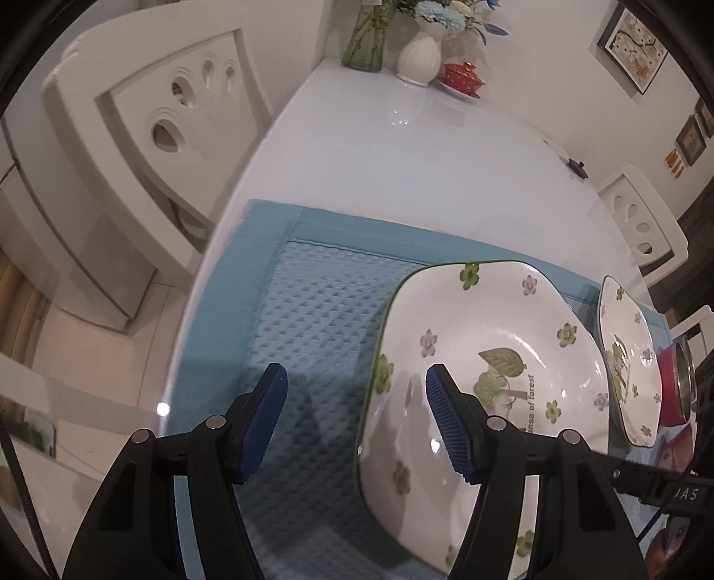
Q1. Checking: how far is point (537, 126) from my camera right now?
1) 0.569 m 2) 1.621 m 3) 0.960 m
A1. 1

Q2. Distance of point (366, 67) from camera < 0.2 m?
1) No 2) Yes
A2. 1

